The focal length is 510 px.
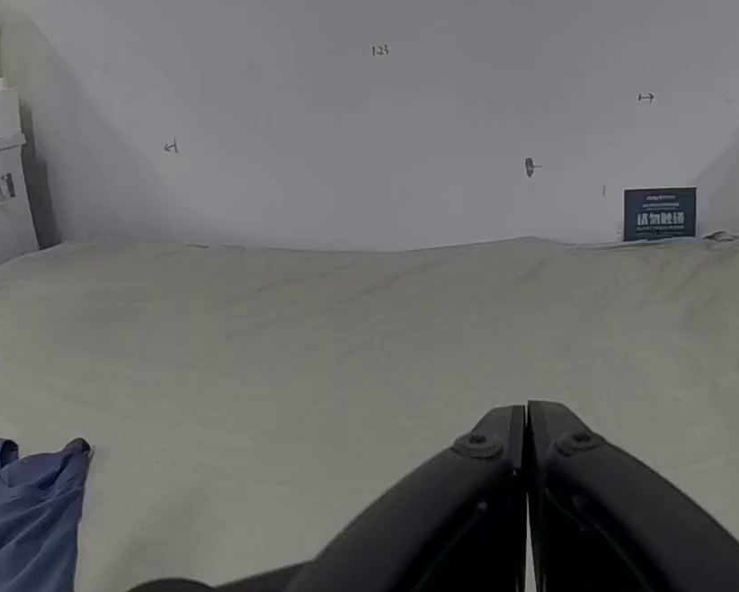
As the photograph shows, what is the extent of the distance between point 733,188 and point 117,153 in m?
1.71

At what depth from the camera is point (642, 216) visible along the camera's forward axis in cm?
104.4

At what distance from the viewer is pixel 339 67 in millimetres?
1129

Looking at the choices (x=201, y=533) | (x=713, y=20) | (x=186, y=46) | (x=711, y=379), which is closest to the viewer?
(x=201, y=533)

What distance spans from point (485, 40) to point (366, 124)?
1.118ft

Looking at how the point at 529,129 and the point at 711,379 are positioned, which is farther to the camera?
the point at 529,129

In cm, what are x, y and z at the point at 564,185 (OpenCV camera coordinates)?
(43.6, -24.5, 107.5)

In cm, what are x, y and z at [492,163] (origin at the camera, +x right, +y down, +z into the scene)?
(27.3, -29.9, 110.7)

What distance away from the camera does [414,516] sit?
75 millimetres

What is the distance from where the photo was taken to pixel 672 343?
2.050 ft

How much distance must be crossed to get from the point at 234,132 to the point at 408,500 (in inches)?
52.54

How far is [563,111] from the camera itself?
1007 mm

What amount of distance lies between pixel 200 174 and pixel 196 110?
0.568 ft

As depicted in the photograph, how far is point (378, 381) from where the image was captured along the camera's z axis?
69.3 cm

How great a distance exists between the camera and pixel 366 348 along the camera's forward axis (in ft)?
2.55

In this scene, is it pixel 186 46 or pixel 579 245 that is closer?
pixel 579 245

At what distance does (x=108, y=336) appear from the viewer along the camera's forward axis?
2.915ft

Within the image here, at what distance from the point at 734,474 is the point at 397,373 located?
0.44 meters

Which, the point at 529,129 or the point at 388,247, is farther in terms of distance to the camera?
the point at 388,247

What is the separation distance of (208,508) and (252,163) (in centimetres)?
96.9

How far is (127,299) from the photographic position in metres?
1.04

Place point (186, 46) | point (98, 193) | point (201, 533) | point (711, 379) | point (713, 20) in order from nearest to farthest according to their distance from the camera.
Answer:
point (201, 533) < point (711, 379) < point (713, 20) < point (186, 46) < point (98, 193)

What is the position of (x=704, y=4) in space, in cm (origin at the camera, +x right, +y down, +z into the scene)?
(69.8, -62.2, 80.0)
